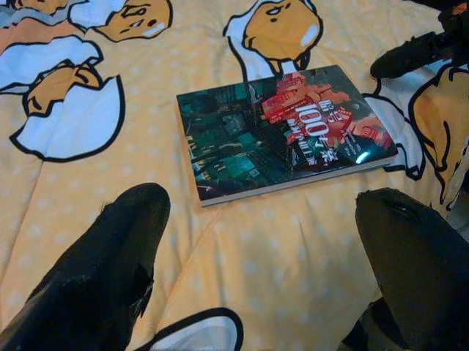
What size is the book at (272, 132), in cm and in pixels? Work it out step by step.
Real size ~ 20.0 cm
Opposite edges: (189, 151), (372, 111)
Size in pixels = sqrt((372 - 189)**2 + (151 - 111)**2) = 187 px
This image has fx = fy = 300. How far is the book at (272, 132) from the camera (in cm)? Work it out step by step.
Distance from the camera = focal length * real size / size in pixels = 300 * 20.0 / 187 = 32.1 cm
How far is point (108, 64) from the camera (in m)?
0.385
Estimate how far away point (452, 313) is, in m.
0.061
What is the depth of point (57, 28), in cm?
44.6
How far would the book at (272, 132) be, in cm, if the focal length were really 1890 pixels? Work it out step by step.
Distance from the camera = focal length * real size / size in pixels = 1890 * 20.0 / 187 = 202.1 cm
